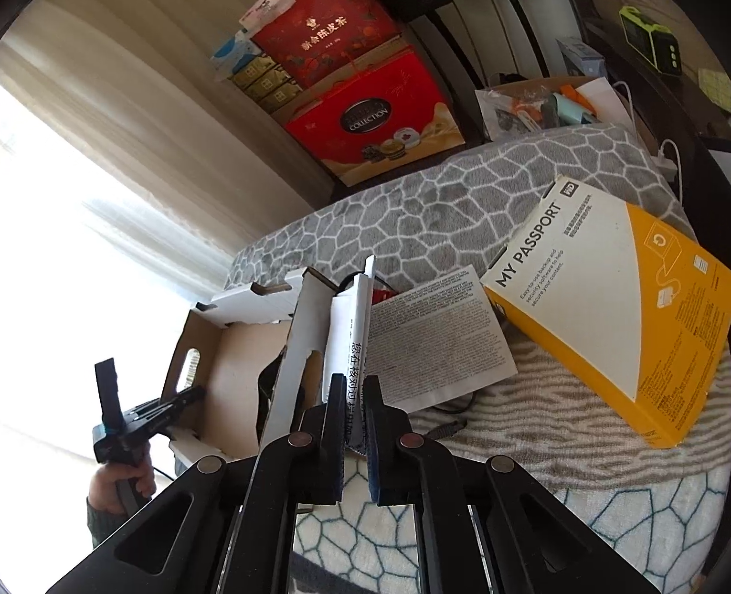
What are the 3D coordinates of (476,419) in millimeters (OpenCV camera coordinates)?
(68, 73, 158)

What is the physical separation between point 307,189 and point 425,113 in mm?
355

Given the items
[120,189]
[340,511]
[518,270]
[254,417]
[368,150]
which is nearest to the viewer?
[518,270]

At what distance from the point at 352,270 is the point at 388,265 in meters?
0.042

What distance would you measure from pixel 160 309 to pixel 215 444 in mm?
375

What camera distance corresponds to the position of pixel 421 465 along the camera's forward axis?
0.067 metres

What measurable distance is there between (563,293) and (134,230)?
23.80 inches

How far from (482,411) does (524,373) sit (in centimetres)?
3.4

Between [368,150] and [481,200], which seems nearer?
[481,200]

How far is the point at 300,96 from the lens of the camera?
582 millimetres

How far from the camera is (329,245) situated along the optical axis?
328 mm

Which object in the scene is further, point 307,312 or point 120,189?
point 120,189

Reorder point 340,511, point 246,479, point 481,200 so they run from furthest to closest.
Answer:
1. point 481,200
2. point 340,511
3. point 246,479

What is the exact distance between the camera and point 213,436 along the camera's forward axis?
0.291 meters

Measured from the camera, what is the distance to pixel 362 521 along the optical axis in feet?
0.516

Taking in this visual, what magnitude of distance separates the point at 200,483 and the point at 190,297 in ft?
2.047

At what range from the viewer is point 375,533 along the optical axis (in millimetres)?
148

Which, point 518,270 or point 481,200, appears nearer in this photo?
point 518,270

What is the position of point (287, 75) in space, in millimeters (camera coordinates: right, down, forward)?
(-179, -536, 541)

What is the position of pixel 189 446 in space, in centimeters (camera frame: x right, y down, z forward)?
(-18.7, 15.9, 24.3)

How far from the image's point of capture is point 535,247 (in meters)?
0.145

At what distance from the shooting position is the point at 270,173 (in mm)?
578

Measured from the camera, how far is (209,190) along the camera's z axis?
487 mm
